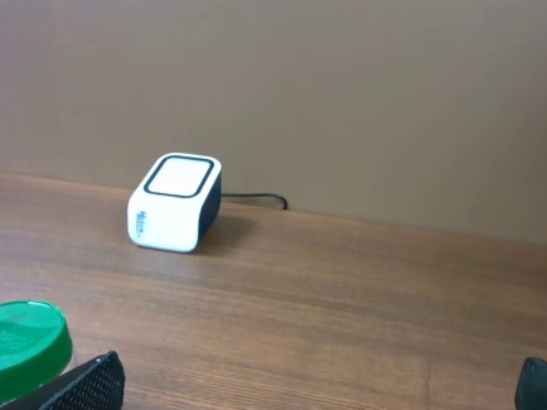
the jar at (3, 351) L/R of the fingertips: Left.
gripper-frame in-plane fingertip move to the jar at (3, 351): 176 mm to the left, 85 mm down.
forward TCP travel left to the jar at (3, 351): 102 mm.
